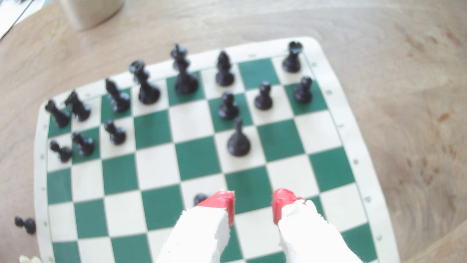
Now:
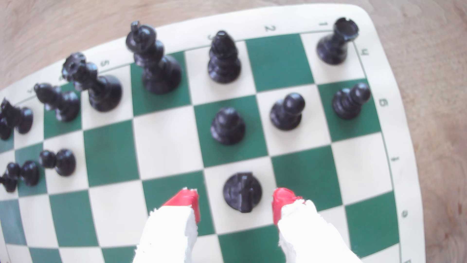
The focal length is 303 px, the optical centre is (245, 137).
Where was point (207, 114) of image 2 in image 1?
[216, 104]
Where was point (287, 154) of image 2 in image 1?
[266, 125]
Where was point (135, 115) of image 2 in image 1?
[170, 106]
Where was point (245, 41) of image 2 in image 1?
[237, 64]
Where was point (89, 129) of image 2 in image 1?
[138, 116]
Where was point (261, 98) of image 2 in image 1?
[248, 94]
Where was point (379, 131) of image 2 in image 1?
[327, 109]
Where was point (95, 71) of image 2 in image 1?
[147, 75]
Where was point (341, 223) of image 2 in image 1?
[306, 165]
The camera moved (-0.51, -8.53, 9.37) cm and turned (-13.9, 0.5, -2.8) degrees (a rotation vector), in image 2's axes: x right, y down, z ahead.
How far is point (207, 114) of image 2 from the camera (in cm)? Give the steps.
Same point in image 1: (216, 104)
Lens distortion: small
With the camera's turn undone = (216, 104) rotated by (13.9, -0.5, 2.8) degrees = (215, 24)
Disparity in y = 24 - 114 = -90 px
Pixels from centre = 24 - 137 = -113 px
Depth = (focal length * move down - pixels from centre * move ahead) / disparity = (303 * (-8.53) - (-113) * 9.37) / (-90) = (-2584.59 - (-1058.81)) / (-90) = -1525.78 / (-90) = 17.0 cm
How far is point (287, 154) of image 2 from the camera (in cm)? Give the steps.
Same point in image 1: (266, 125)
Lens distortion: small
With the camera's turn undone = (266, 125) rotated by (13.9, -0.5, 2.8) degrees = (267, 50)
Disparity in y = 50 - 154 = -104 px
Pixels from centre = 50 - 137 = -87 px
Depth = (focal length * move down - pixels from centre * move ahead) / disparity = (303 * (-8.53) - (-87) * 9.37) / (-104) = (-2584.59 - (-815.19)) / (-104) = -1769.4 / (-104) = 17.0 cm
